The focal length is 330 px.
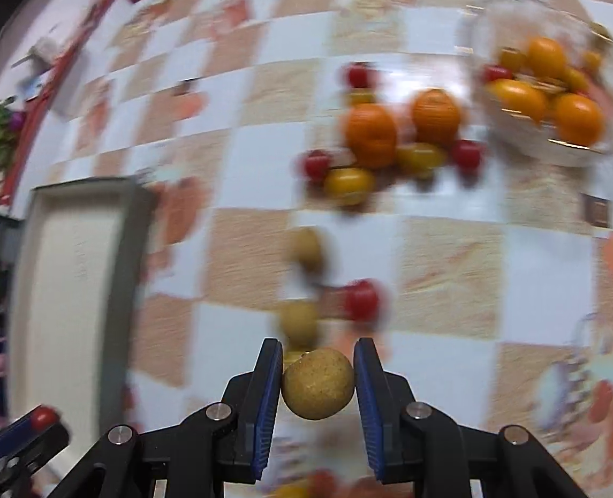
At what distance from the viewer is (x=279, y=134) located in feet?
0.744

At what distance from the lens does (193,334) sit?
0.213 meters

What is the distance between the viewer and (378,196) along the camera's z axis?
0.193 metres

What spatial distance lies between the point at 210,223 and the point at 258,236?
0.042 meters

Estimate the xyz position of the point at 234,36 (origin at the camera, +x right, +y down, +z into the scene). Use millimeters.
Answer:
(-74, -215, 278)

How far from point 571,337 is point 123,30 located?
64.0cm

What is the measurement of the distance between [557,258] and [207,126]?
0.888 feet

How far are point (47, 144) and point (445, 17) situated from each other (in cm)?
170.6

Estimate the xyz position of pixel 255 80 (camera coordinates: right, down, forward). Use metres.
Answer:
(-0.044, -0.142, 0.249)

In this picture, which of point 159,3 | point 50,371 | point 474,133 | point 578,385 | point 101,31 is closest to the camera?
point 578,385

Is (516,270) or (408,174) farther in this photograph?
(408,174)

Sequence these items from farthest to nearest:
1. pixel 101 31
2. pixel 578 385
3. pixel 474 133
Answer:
pixel 101 31 > pixel 474 133 > pixel 578 385

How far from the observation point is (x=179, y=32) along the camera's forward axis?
31.9 centimetres

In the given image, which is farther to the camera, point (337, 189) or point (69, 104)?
point (69, 104)

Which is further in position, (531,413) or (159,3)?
(159,3)

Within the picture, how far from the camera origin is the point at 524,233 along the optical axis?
159 millimetres

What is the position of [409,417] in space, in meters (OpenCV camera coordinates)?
(0.026, 0.043, 0.074)

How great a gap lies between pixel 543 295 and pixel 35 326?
0.478 metres

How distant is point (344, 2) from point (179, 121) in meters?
0.189

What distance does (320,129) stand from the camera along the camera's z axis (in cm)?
21.7

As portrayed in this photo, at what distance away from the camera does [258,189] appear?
0.221 m

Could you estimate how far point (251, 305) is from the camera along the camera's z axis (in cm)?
20.3

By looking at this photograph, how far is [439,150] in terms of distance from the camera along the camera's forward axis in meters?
0.172
